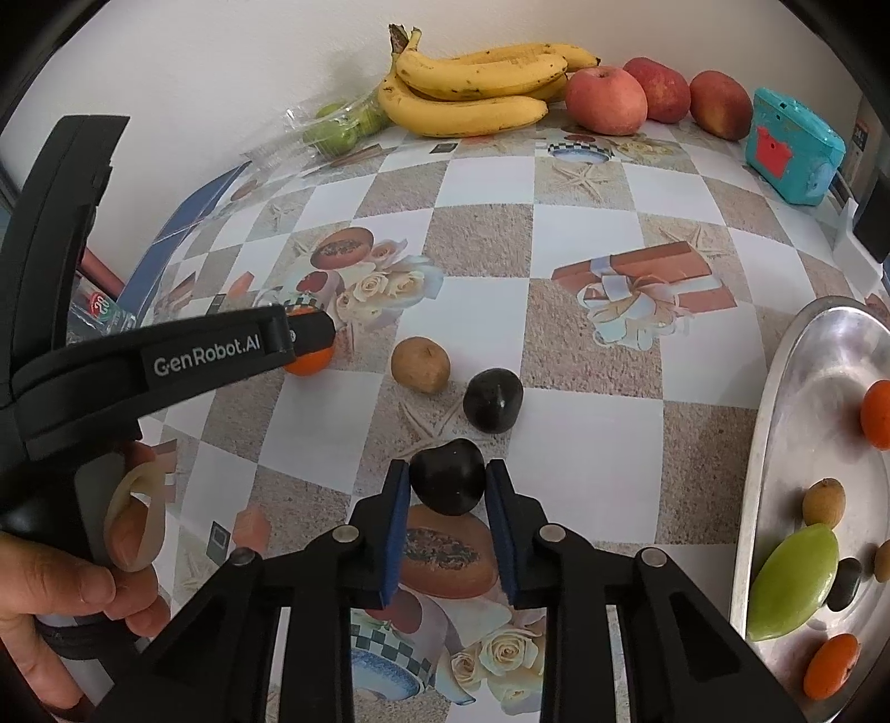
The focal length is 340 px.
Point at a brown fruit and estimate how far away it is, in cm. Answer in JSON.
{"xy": [421, 367], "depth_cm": 14.4}
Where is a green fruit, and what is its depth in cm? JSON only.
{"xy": [335, 137], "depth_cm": 28.1}
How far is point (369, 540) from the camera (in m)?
0.08
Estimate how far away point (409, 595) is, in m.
0.12
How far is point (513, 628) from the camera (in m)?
0.11
